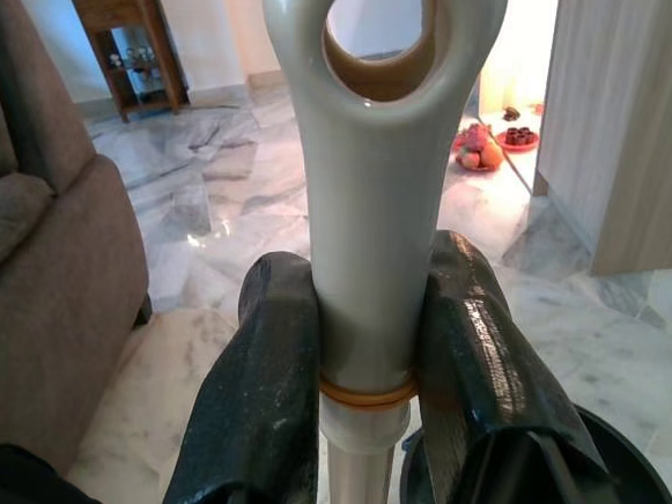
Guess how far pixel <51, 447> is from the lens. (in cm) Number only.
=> 78.8
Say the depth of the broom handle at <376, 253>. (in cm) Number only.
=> 7.1
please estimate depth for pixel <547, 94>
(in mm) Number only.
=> 1251
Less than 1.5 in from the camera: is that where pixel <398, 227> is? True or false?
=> False.
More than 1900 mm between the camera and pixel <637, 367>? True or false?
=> False.
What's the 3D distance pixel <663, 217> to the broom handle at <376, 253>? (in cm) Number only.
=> 118.5
